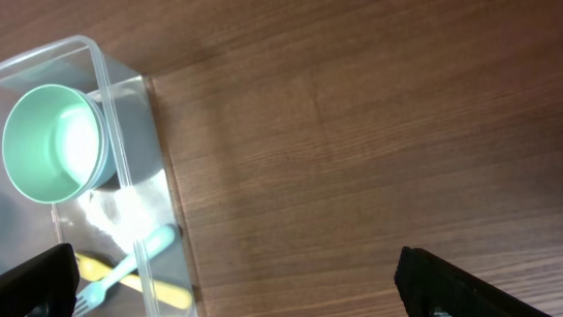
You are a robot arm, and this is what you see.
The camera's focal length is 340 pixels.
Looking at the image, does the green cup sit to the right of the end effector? No.
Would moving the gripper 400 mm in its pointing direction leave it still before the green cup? No.
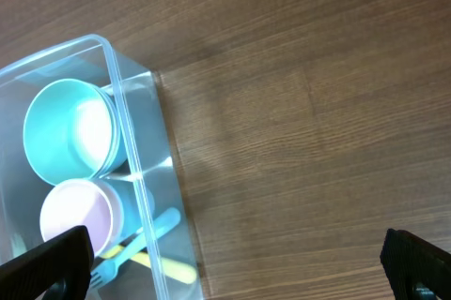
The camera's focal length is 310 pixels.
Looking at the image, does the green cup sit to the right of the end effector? No.
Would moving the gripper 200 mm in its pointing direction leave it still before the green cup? Yes.
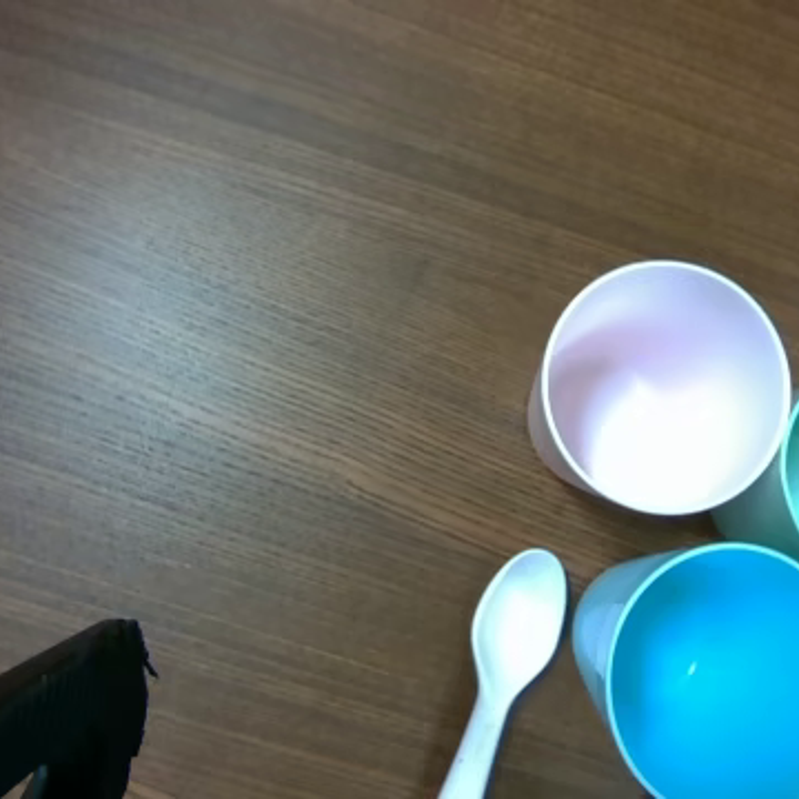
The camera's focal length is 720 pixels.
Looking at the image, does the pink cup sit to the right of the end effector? Yes.
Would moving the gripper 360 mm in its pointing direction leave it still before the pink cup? No.
